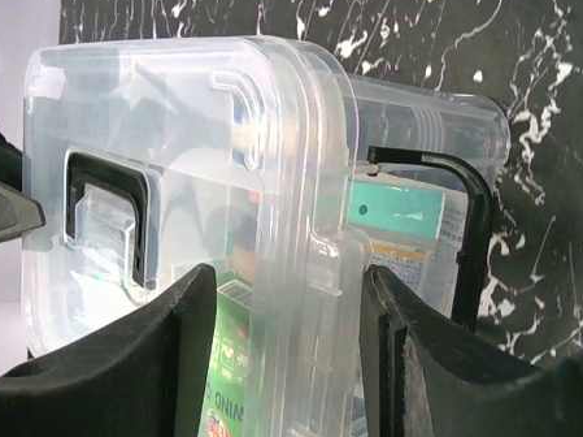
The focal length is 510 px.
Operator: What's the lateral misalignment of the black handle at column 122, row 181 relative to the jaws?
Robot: left: 0.062 m
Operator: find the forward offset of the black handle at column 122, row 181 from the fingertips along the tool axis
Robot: 0.046 m
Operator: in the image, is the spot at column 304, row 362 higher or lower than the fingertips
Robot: lower
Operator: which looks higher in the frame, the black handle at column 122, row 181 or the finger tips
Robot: the black handle at column 122, row 181
